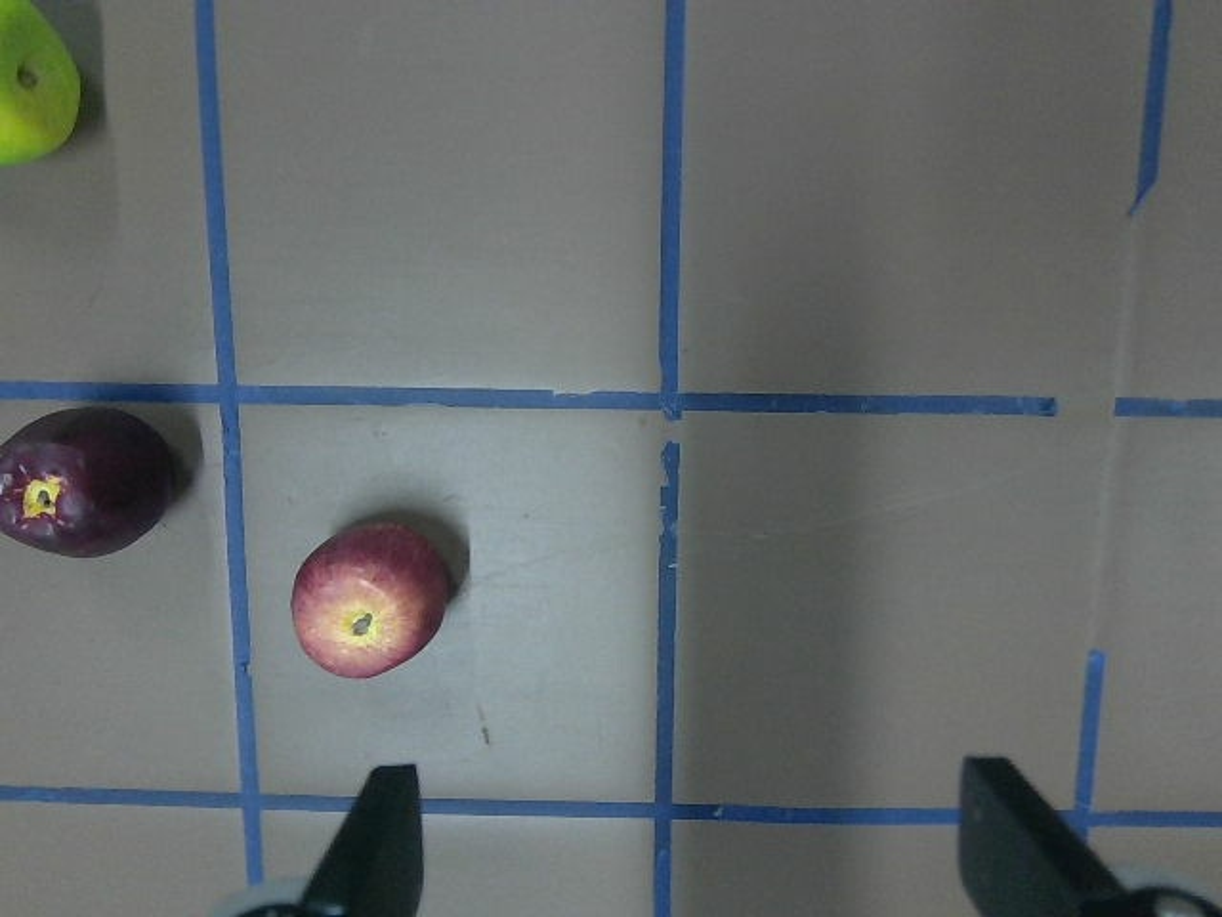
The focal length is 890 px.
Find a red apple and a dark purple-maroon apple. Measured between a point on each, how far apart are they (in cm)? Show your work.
Red apple: at (371, 591), depth ≈ 43.5 cm
Dark purple-maroon apple: at (86, 472), depth ≈ 41.9 cm
Gap across the image ≈ 14.3 cm
Depth gap = 43.5 − 41.9 = 1.6 cm
Straight-line distance = √(gap across the image² + depth gap²) = √(14.3² + 1.6²) = 14.4 cm
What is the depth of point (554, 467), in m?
0.482
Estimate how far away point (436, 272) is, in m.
0.466
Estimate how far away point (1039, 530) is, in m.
0.481
